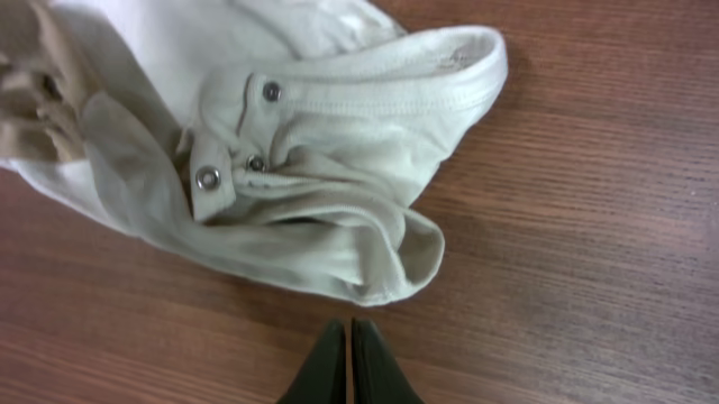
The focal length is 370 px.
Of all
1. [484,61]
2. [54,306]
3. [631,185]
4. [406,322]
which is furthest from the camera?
[54,306]

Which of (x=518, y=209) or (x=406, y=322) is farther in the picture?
(x=406, y=322)

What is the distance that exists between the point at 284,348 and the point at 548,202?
0.159 meters

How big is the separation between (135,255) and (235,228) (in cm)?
10.4

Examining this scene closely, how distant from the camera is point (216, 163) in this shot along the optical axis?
0.152 meters

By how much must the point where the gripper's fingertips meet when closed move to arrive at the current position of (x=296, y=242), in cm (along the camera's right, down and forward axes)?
(-2.5, -1.7, 5.6)

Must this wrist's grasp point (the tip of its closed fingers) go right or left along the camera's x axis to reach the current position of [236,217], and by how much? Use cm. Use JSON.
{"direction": "left", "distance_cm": 5.2}

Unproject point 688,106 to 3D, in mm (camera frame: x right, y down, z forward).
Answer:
(138, -39, 150)

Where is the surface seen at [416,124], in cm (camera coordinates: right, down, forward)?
(2.5, -3.2, 15.3)

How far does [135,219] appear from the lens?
0.529ft

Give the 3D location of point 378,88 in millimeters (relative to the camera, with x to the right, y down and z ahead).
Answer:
(9, -48, 154)

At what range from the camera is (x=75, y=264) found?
0.225m

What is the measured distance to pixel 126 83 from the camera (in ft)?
0.622

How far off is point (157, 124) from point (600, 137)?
21.2 centimetres

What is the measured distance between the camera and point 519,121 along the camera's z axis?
0.535 feet

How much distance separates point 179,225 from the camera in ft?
0.512

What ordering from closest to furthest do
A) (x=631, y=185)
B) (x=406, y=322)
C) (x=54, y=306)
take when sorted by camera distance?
(x=631, y=185)
(x=406, y=322)
(x=54, y=306)

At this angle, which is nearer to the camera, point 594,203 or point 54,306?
point 594,203

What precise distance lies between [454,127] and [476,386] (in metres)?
0.135

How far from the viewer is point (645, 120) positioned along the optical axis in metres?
0.153

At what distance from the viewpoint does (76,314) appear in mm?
231

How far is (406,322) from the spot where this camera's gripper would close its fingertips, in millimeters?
103

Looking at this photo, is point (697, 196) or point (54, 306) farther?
point (54, 306)

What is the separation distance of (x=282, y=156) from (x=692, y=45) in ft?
0.577

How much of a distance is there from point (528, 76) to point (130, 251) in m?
0.233

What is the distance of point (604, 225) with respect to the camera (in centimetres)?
16.4

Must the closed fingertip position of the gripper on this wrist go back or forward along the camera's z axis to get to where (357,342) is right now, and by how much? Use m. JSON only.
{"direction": "back", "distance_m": 0.018}
